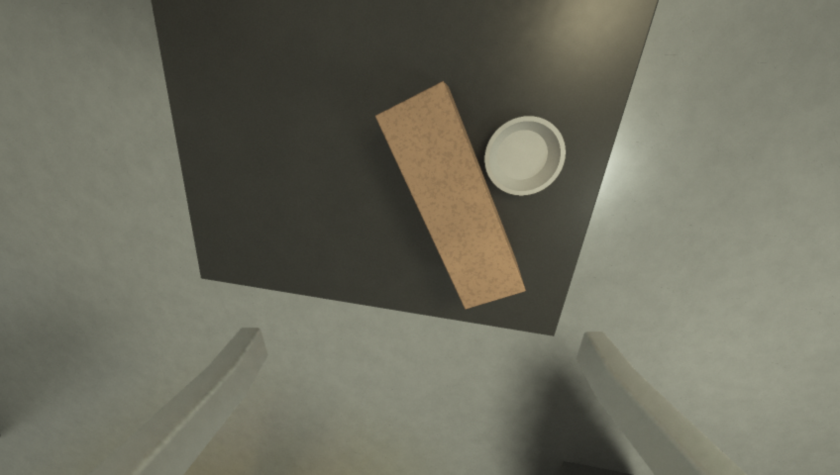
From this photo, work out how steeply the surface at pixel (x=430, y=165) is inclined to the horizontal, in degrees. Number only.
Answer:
0
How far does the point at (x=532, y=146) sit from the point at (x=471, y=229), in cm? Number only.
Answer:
12.4
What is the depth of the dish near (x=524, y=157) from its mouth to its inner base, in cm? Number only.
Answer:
1.6
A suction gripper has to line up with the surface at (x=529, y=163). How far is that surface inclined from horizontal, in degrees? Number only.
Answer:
0
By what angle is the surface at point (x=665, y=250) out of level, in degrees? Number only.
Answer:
0
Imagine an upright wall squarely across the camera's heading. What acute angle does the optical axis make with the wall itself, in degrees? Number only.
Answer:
23
